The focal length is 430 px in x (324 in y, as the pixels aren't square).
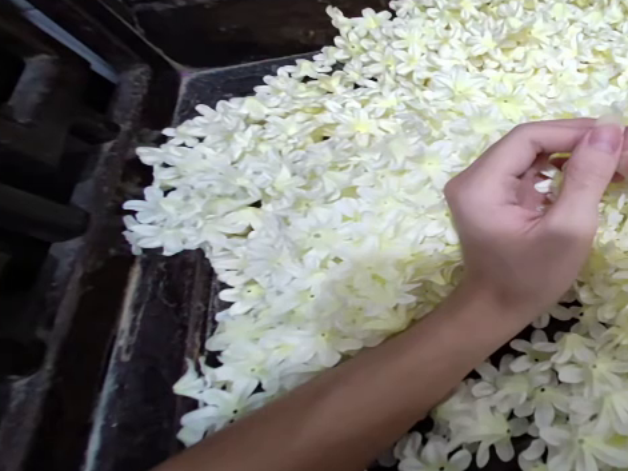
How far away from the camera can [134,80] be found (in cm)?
43.7

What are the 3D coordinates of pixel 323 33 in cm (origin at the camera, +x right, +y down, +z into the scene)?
(0.5, -23.5, 42.1)

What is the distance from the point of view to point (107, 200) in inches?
14.52

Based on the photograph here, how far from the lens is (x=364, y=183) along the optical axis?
0.249 meters

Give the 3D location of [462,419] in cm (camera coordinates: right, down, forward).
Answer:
(5.9, 10.9, 19.1)

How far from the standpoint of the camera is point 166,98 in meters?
0.451

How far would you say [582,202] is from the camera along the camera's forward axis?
14.4 centimetres

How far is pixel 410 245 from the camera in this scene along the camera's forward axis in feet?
0.750

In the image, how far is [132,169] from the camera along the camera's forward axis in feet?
1.298

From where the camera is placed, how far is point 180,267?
0.347 metres

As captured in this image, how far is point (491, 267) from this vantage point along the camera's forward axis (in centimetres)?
17.1

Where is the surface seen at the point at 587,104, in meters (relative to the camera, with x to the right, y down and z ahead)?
(0.144, -0.104, 0.216)

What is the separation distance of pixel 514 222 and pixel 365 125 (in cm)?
16.7
